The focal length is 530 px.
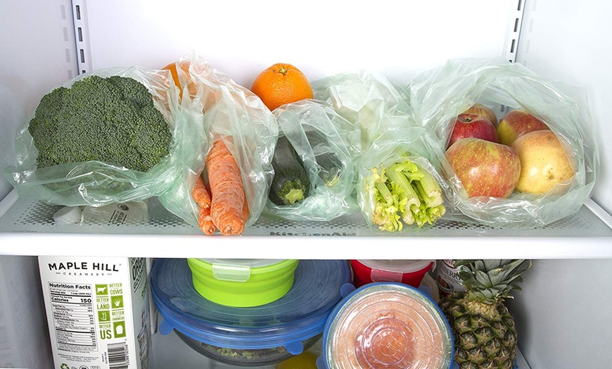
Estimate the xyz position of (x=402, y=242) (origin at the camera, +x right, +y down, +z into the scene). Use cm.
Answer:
(13, 8, 70)

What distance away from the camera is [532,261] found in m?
0.97

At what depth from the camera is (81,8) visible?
939 mm

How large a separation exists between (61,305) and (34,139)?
0.25m

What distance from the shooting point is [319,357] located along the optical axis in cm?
93

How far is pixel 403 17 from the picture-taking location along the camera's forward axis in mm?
994

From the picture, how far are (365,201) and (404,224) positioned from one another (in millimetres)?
68

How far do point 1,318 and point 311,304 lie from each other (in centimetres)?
47

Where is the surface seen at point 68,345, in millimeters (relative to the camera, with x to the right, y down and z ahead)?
(-364, 247, 811)

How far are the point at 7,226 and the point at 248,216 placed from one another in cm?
31

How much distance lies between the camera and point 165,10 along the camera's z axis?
3.15 feet

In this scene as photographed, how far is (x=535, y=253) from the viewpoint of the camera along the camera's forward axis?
706 millimetres

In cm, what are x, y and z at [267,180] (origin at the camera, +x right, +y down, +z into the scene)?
(-5, -1, 74)

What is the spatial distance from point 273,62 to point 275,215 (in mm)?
390

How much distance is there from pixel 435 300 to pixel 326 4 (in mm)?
601

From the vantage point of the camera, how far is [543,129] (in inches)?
31.5

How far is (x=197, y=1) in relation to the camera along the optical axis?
96 cm

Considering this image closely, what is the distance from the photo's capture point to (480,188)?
2.41 feet

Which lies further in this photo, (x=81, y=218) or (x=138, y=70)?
(x=138, y=70)

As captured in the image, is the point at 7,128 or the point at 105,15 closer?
the point at 7,128
